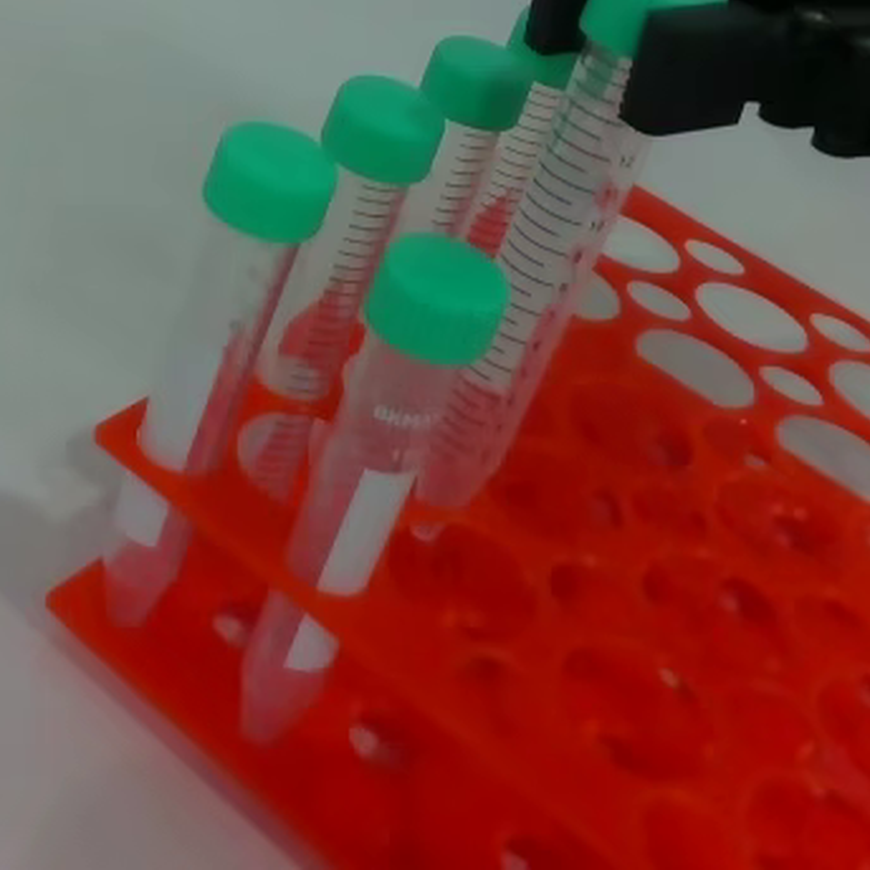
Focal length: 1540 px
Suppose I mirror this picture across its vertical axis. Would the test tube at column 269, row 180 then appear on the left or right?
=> Right
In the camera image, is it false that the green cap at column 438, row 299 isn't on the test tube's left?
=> No
